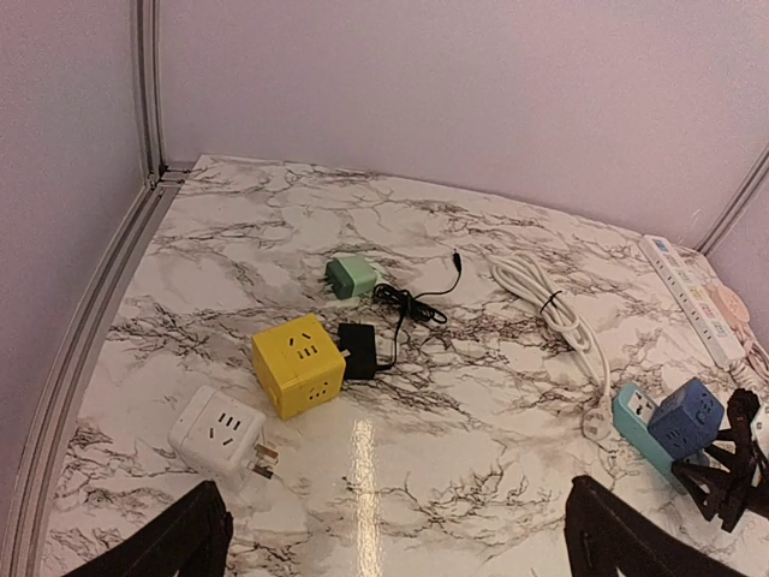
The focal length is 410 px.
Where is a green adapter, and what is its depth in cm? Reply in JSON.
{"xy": [351, 275], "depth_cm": 43.2}
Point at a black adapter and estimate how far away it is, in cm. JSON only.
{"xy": [356, 337], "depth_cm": 38.4}
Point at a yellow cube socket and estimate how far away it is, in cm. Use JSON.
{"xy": [297, 360], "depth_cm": 31.3}
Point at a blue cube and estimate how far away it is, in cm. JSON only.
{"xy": [685, 423], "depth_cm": 32.8}
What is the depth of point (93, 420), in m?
0.28
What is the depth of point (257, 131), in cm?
56.5
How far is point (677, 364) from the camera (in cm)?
50.3
